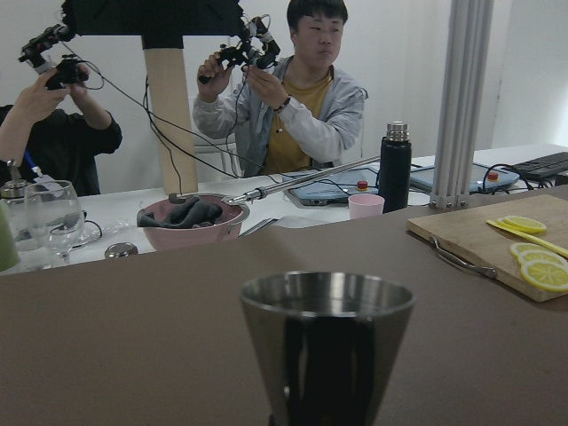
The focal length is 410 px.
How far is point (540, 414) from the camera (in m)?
0.326
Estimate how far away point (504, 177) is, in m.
1.199
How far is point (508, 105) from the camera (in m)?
2.422
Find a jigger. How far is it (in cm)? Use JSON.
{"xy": [326, 330], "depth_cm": 16.6}
